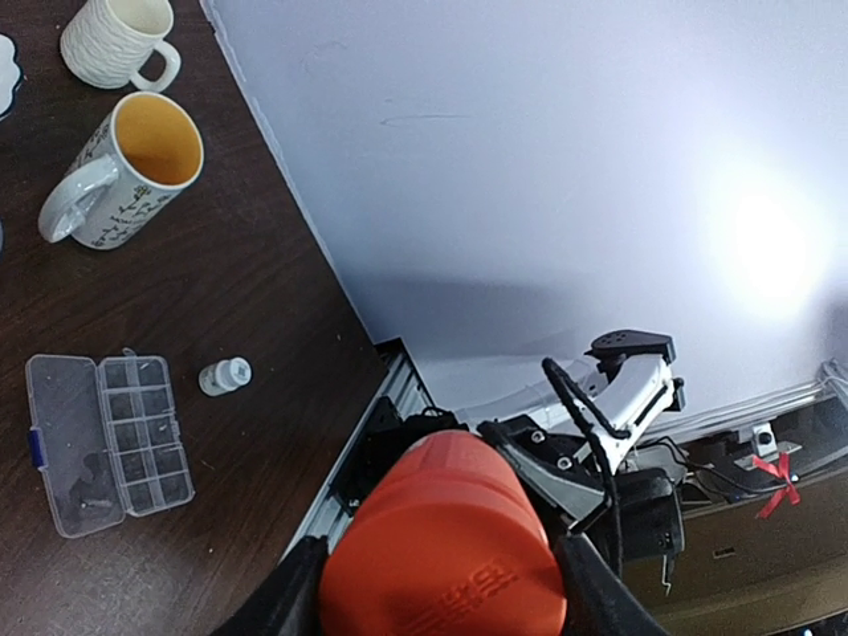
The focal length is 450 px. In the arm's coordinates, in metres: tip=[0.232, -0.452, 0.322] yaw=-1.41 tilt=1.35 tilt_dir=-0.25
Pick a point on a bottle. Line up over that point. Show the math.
Bottle: pixel (444, 543)
Spot straight below the gripper: (58, 540)
Offset right in the image ≈ -0.017 m, after correcting for the viewing angle (in raw pixels, the point is right of the landing spot)
Offset up in the image ≈ 0.001 m
Image right, in the arm's axes = (cos(yaw), sin(yaw)) = (cos(-1.41), sin(-1.41)) = (0.160, -0.987)
Image up, in the arm's axes = (-sin(yaw), cos(yaw)) = (0.987, 0.160)
Move = offset right × image right + offset up × image up = -0.017 × (0.160, -0.987) + 0.001 × (0.987, 0.160) = (-0.002, 0.017) m
Target = tip + move = (0.232, -0.452) + (-0.002, 0.017) = (0.230, -0.435) m
Length of the move = √((-0.002)² + 0.017²) = 0.017 m
Already lined up (within 0.02 m)? 0.017 < 0.02, so yes
